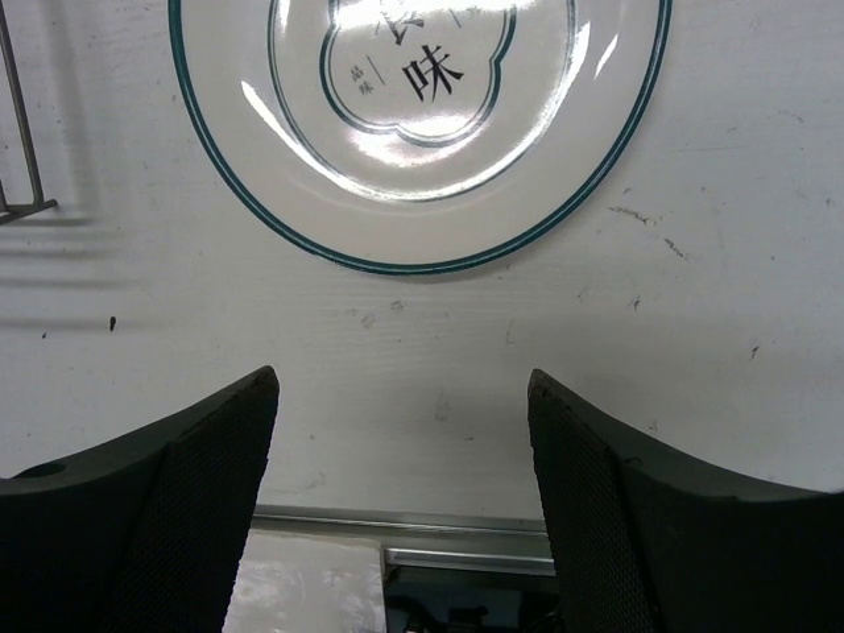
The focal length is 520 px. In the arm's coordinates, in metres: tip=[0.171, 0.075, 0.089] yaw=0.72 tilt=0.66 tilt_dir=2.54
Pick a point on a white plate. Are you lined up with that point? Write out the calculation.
White plate: pixel (409, 137)
Where the gripper would land if it went straight down: (442, 318)
Gap right in the image ≈ -0.013 m
Gap up in the image ≈ 0.074 m
Image right, in the arm's axes = (cos(yaw), sin(yaw)) = (cos(0.72), sin(0.72)) = (0.752, 0.659)
Image up, in the arm's axes = (-sin(yaw), cos(yaw)) = (-0.659, 0.752)
Move = gap right * image right + gap up * image up = -0.013 * (0.752, 0.659) + 0.074 * (-0.659, 0.752) = (-0.059, 0.047) m
Goal = tip + move = (0.171, 0.075) + (-0.059, 0.047) = (0.112, 0.122) m
Length of the move = sqrt((-0.059)^2 + 0.047^2) = 0.075 m
Lined up (within 0.02 m)? 0.075 >= 0.02, so no
